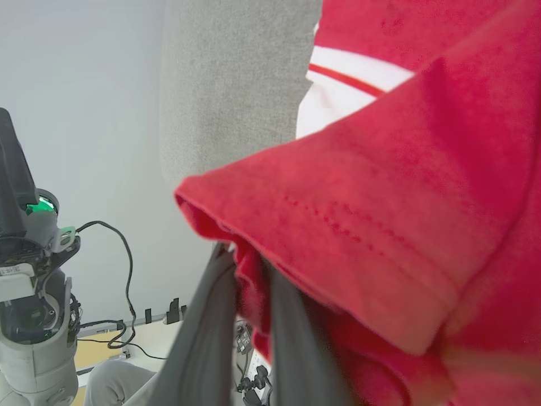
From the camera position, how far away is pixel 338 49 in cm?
14.0

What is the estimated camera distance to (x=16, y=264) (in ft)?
0.58

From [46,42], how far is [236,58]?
0.64m

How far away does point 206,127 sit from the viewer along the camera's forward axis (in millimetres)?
300

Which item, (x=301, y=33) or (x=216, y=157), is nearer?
(x=301, y=33)

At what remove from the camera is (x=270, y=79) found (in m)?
0.20

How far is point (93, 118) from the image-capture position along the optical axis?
25.34 inches

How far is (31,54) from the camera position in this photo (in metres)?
0.57

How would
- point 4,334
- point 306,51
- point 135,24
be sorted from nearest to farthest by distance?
point 306,51
point 4,334
point 135,24

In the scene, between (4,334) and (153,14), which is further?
(153,14)

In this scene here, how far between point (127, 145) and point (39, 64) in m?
0.27

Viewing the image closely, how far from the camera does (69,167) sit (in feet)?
2.10

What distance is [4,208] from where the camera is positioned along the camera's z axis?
17.4 centimetres

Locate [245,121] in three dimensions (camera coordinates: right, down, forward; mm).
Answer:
(-21, -70, 236)

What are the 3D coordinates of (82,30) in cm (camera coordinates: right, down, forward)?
(-44.2, -40.8, 59.8)

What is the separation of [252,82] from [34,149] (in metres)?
0.68

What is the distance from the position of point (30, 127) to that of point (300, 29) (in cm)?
74.3
